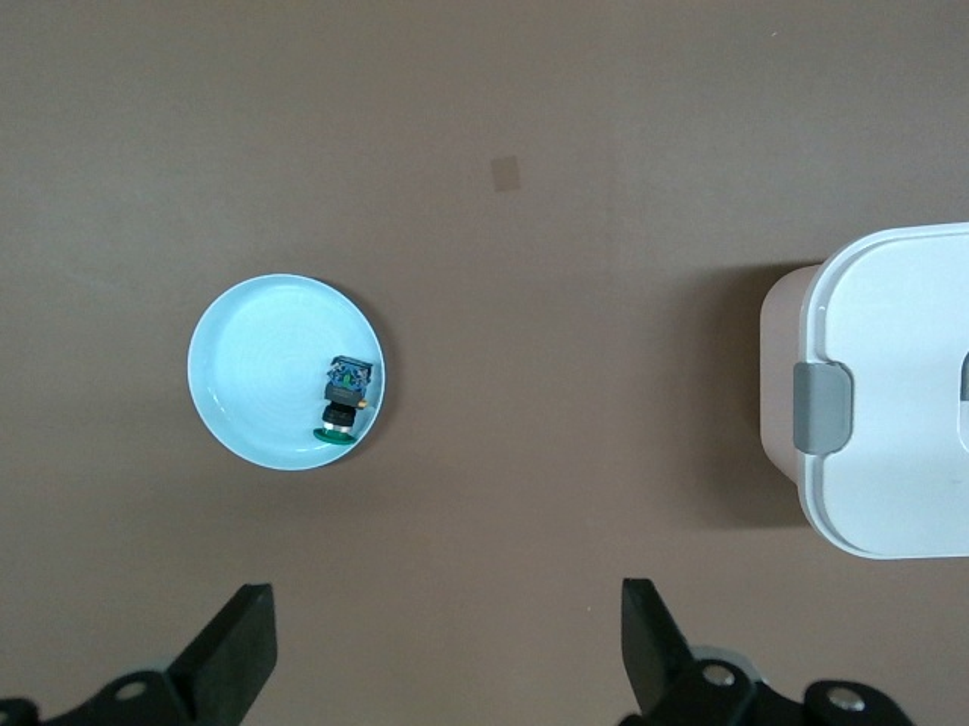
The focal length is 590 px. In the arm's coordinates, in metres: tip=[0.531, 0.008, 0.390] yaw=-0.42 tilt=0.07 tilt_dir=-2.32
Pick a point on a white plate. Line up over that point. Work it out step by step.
White plate: pixel (267, 339)
Spot straight below the gripper: (488, 370)
Error right in the picture: about -0.208 m
Error up in the picture: about 0.034 m
Picture right, in the arm's axes = (cos(yaw), sin(yaw)) = (cos(-0.42), sin(-0.42)) = (0.913, -0.408)
Picture up, in the arm's axes = (-sin(yaw), cos(yaw)) = (0.408, 0.913)
Move = error right * picture right + error up * picture up = -0.208 * (0.913, -0.408) + 0.034 * (0.408, 0.913) = (-0.176, 0.116) m
New position = tip + move = (0.531, 0.008) + (-0.176, 0.116) = (0.355, 0.124) m
Distance to move = sqrt((-0.176)^2 + 0.116^2) = 0.211 m
Lined up before moving (within 0.02 m)? 0.211 >= 0.02, so no
